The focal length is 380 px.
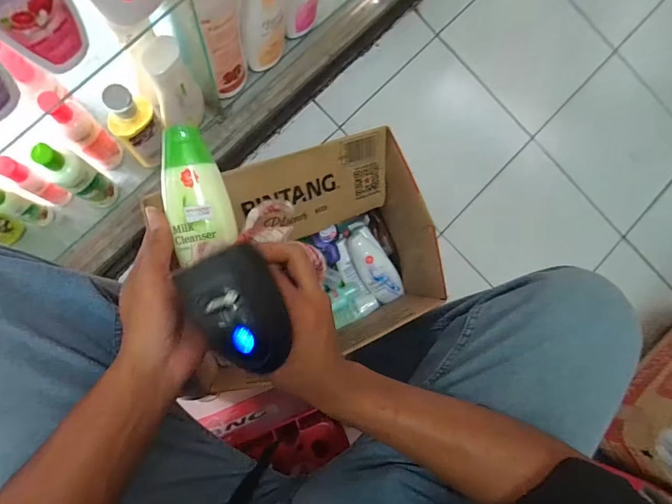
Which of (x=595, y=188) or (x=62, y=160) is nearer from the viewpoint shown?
(x=62, y=160)

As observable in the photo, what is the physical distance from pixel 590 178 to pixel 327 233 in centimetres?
110.1

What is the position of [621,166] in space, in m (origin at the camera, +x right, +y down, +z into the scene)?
(0.835, -0.244, 1.175)

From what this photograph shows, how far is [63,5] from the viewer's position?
338mm

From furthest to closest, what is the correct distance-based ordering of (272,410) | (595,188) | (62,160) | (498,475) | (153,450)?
(595,188), (272,410), (62,160), (153,450), (498,475)

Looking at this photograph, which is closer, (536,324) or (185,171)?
(185,171)

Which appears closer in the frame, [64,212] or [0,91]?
[0,91]

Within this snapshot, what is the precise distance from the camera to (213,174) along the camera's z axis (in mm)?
311

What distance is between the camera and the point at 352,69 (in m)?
0.840

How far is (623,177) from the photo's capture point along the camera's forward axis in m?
1.171

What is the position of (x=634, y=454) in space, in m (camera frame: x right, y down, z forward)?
(0.512, 0.349, 0.646)

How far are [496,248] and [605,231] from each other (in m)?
0.264

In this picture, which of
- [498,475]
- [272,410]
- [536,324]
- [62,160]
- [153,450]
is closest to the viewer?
[498,475]

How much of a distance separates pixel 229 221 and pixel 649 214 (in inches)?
54.89

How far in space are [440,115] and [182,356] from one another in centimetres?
79.0

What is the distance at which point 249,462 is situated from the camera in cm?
39.5

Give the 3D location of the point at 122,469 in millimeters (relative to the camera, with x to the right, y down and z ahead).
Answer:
(-155, 157, 260)

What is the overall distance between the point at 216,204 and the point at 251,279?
0.086 metres

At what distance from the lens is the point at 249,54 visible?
627 millimetres

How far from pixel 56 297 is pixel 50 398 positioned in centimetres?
7.9

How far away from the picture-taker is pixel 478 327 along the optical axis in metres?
0.400

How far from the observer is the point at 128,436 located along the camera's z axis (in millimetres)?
256

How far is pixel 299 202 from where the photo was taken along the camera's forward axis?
0.519m
